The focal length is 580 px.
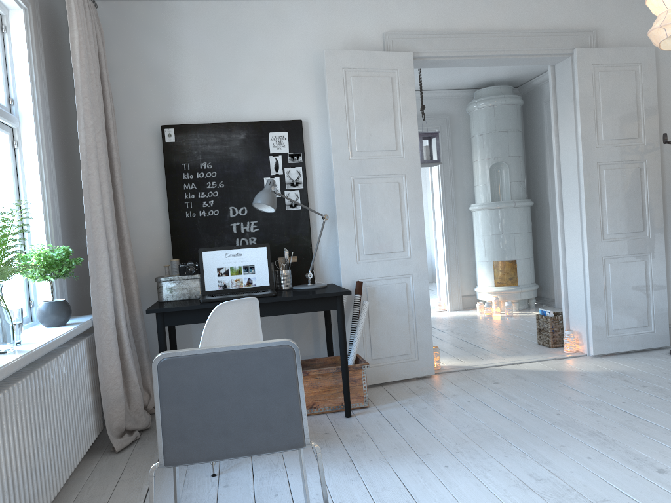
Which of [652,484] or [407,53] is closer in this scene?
[652,484]

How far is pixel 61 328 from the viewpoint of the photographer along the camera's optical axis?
2.73 m

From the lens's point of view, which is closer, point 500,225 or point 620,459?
point 620,459

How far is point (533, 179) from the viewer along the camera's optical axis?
24.6ft

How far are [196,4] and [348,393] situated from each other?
277 cm

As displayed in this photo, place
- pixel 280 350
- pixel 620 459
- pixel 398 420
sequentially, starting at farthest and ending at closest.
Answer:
pixel 398 420 > pixel 620 459 > pixel 280 350

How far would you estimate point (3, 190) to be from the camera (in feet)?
9.21

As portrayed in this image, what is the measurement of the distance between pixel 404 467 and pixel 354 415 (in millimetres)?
854

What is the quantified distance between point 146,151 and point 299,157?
103cm

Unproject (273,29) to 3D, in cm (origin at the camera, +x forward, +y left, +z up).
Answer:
(404, 43, 162)

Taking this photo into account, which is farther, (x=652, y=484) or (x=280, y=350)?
(x=652, y=484)

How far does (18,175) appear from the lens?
2.93 meters

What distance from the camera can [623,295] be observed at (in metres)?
4.48

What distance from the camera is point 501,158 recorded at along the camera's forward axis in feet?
22.9

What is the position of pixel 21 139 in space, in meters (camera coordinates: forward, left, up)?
(2.95, 1.59, 0.62)

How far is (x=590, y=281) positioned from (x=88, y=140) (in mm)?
3608

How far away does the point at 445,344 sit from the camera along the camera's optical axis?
17.7 ft

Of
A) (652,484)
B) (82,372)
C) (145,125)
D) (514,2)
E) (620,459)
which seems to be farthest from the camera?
(514,2)

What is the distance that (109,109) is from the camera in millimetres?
3579

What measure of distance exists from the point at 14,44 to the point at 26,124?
398 millimetres

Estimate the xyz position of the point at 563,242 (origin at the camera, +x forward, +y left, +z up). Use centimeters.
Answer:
(477, -188, 16)

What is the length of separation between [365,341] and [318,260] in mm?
662

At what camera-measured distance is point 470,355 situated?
4853 millimetres
